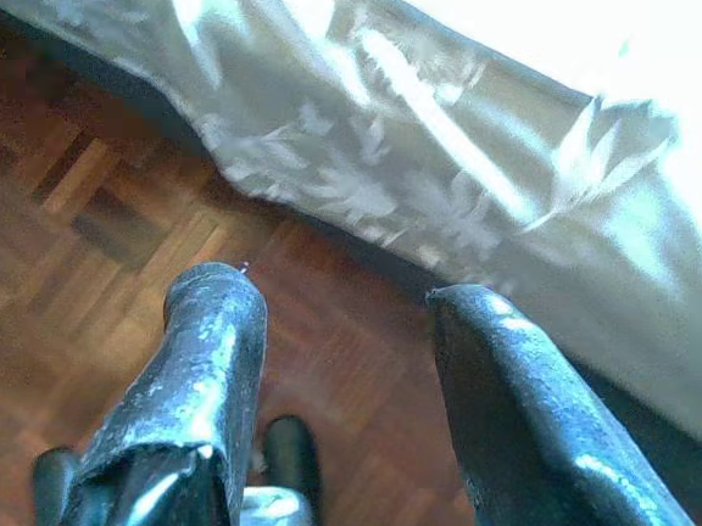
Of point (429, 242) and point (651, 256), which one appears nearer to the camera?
point (651, 256)

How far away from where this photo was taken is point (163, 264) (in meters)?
0.681

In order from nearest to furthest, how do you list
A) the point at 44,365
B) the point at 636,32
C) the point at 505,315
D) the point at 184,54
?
the point at 505,315
the point at 636,32
the point at 184,54
the point at 44,365

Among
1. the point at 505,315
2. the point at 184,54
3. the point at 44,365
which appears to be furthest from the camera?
the point at 44,365

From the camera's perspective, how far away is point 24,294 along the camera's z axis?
2.226 feet

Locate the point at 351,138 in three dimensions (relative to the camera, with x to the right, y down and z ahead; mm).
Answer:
(0, -77, 303)

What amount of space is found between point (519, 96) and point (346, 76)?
91 millimetres

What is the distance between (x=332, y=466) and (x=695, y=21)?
0.599 m

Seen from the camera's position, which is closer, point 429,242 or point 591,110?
point 591,110

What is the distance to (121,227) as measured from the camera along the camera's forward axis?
687mm

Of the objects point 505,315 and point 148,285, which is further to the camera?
point 148,285

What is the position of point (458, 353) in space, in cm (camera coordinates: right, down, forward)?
(1.9, 1.6, 8.6)

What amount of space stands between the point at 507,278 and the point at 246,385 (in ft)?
0.957

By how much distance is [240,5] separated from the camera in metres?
0.272

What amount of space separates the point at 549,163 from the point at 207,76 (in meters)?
0.219

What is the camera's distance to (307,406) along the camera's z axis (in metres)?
0.660

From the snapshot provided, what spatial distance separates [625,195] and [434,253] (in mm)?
154

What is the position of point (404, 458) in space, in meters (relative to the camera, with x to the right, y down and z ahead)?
(0.070, 0.261, 0.647)

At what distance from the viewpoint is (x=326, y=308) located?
667 millimetres

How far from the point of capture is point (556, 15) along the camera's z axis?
0.234 m

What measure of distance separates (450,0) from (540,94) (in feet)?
0.208

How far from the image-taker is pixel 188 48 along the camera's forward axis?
307 millimetres

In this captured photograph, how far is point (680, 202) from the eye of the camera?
0.781 feet
